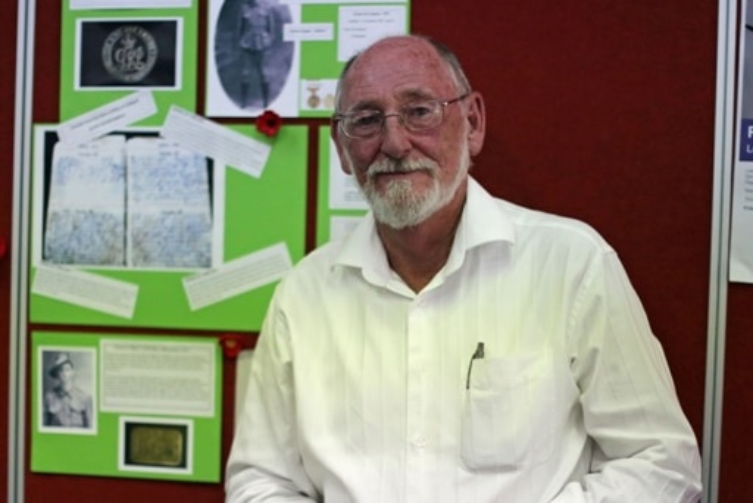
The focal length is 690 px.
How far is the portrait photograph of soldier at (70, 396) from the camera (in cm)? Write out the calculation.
Endpoints: (67, 348), (67, 432)
True size: about 17.1 cm
Size in pixels = 432 - 348 = 84 px
Distance from the camera = focal length * true size / size in pixels = 690 * 17.1 / 84 = 140.5 cm
